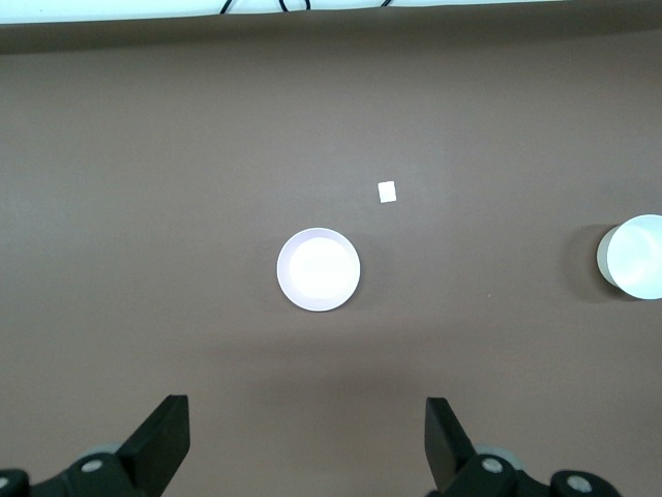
**Quick check: how far is point (50, 161) from the pink bowl at pixel (319, 270)? Use a full sentence.**
In the real scene, point (50, 161) and the pink bowl at pixel (319, 270) are separated by 0.460 m, point to point.

**What's the camera depth reading for the pink bowl at pixel (319, 270)? Use a full sentence.**
The distance from the camera to the pink bowl at pixel (319, 270) comes out to 0.614 m.

**Is point (50, 161) nearer than 0.3 m to the camera or not?**
nope

**I'm wondering how far point (20, 238) is from point (601, 70). Tell me briefly.**
Straight-line distance, point (601, 70) to point (20, 238): 0.936 m.

**What depth would a depth sensor at the camera report for point (428, 221)? Use a full sentence.**
The depth at point (428, 221) is 0.610 m.

**Camera-to-point (269, 289) range? Use a full sentence.**
Point (269, 289) sits 0.618 m from the camera.

